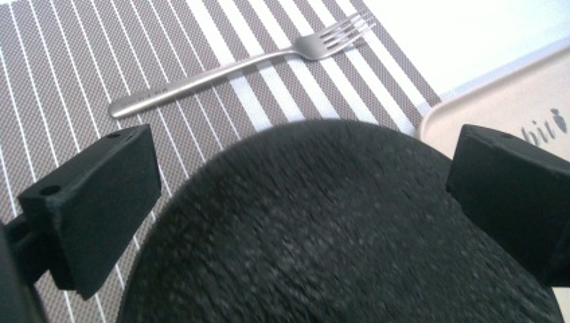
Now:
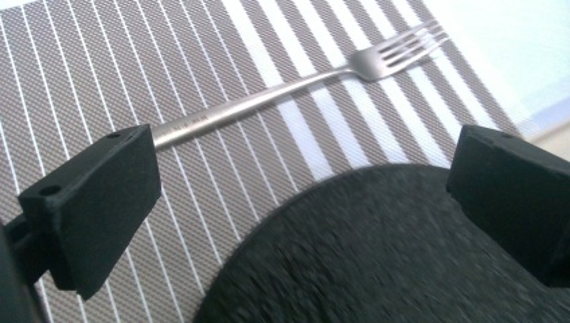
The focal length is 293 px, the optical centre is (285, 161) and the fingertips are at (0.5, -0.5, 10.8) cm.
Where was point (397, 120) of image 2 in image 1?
[334, 92]
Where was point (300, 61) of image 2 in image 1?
[251, 45]
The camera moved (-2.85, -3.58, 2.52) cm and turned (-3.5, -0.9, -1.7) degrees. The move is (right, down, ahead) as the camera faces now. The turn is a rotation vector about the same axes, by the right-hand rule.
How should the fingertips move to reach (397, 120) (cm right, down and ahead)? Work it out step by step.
In image 1: (334, 92)
Lens distortion: small
Without the rotation = (334, 92) rotated by (3.5, 0.9, 1.7) degrees = (342, 74)
Parallax in x = 342 - 397 = -55 px
Pixels from centre = 342 - 285 = 57 px
Depth = (focal length * move right - pixels from centre * move ahead) / parallax = (293 * (-2.85) - 57 * 2.52) / (-55) = (-835.05 - 143.64) / (-55) = -978.69 / (-55) = 17.8 cm
Right of the camera = (x - centre x) * depth / focal length = (397 - 285) * 17.8 / 293 = 6.8 cm
Down from the camera = (y - centre y) * depth / focal length = (120 - 161) * 17.8 / 293 = -2.5 cm
From the fingertips = (right, down, depth) - fingertips = (6.8, -2.5, 17.8) - (0.5, -0.5, 10.8) = (6.3, -2.0, 7.0) cm
Between the fingers? no
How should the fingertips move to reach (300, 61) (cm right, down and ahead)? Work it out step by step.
In image 1: (251, 45)
Lens distortion: small
Without the rotation = (251, 45) rotated by (3.5, 0.9, 1.7) degrees = (259, 23)
Parallax in x = 259 - 300 = -41 px
Pixels from centre = 259 - 285 = -26 px
Depth = (focal length * move right - pixels from centre * move ahead) / parallax = (293 * (-2.85) - (-26) * 2.52) / (-41) = (-835.05 - (-65.52)) / (-41) = -769.53 / (-41) = 18.8 cm
Right of the camera = (x - centre x) * depth / focal length = (300 - 285) * 18.8 / 293 = 1.0 cm
Down from the camera = (y - centre y) * depth / focal length = (61 - 161) * 18.8 / 293 = -6.4 cm
From the fingertips = (right, down, depth) - fingertips = (1.0, -6.4, 18.8) - (0.5, -0.5, 10.8) = (0.5, -5.9, 8.0) cm
Between the fingers? no
